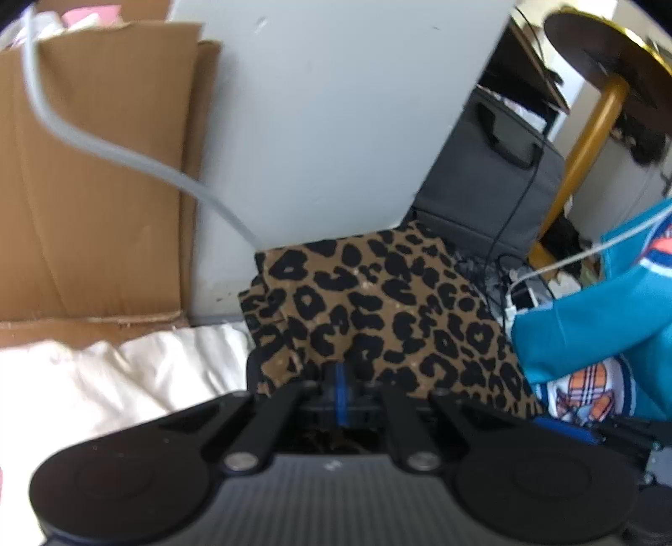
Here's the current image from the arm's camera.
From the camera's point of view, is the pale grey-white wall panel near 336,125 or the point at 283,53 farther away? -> the pale grey-white wall panel near 336,125
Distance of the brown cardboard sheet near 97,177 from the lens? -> 127mm
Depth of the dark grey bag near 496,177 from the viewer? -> 441mm
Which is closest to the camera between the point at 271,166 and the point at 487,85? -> the point at 271,166
